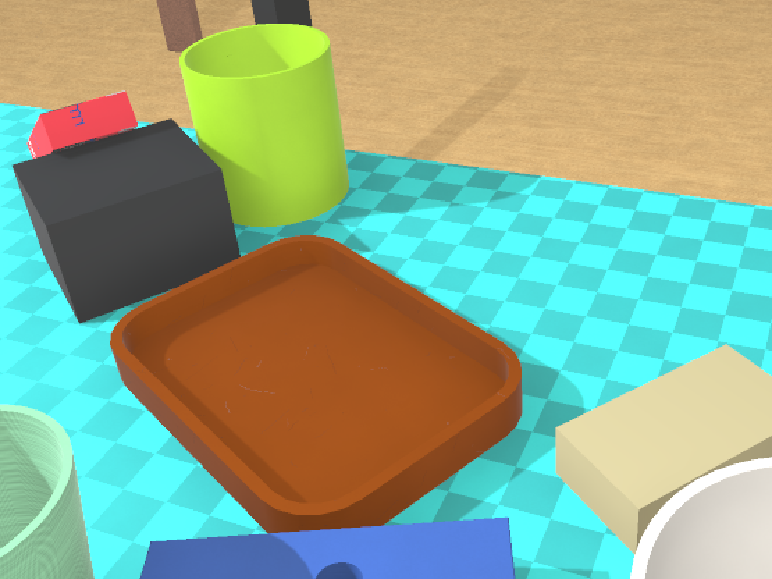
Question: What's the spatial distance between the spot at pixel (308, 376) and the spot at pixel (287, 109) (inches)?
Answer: 6.8

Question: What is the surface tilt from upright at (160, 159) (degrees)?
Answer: 90

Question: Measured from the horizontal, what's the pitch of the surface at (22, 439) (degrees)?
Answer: 82

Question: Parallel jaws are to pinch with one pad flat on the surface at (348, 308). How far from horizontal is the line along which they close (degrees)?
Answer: 90

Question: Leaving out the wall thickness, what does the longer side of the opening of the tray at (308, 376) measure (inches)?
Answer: 6.9

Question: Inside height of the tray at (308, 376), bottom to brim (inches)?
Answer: 0.6

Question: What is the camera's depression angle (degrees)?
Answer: 35

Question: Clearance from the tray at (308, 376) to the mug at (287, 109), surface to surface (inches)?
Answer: 2.0

